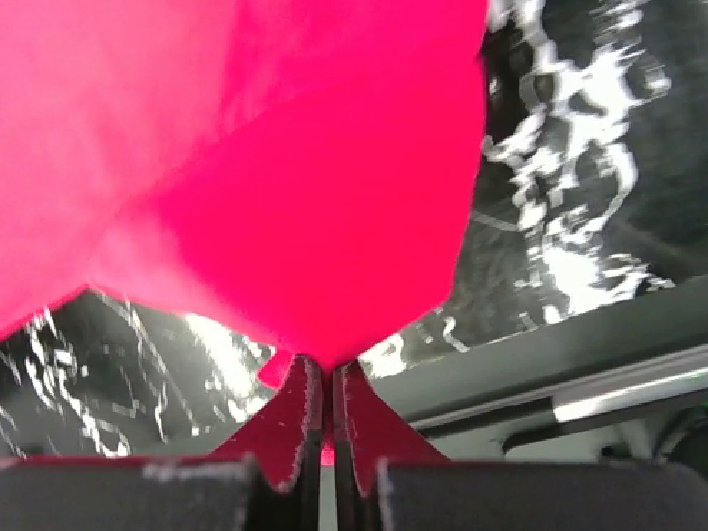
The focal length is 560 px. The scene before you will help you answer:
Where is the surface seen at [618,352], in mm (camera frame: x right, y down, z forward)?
(130, 43, 278)

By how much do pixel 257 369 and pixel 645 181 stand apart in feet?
0.714

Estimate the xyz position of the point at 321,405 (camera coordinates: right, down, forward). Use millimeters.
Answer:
(-6, 26, 105)

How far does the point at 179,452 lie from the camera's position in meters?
0.358

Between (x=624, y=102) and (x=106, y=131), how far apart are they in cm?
24.9

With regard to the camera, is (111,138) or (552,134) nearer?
(552,134)

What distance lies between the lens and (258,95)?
270mm

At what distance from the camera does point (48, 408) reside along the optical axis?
14.76 inches

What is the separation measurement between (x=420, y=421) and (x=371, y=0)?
211mm

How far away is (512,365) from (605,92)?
0.135m

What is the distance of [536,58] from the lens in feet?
0.781

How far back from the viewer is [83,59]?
28.7 centimetres

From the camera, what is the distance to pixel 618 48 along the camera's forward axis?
230mm

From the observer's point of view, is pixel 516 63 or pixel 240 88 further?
pixel 240 88

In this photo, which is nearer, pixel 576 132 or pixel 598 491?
pixel 598 491

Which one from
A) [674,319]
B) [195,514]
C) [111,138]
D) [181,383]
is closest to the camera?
[195,514]

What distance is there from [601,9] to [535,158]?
0.202 ft

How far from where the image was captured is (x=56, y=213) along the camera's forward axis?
31.6cm

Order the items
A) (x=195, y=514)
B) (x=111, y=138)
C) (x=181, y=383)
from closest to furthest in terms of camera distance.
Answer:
(x=195, y=514) < (x=111, y=138) < (x=181, y=383)

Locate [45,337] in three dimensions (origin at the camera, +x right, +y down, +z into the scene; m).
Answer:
(-0.202, 0.047, 0.356)

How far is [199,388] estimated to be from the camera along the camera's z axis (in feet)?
1.103

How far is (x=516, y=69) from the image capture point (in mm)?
241

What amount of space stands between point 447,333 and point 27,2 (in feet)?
0.894
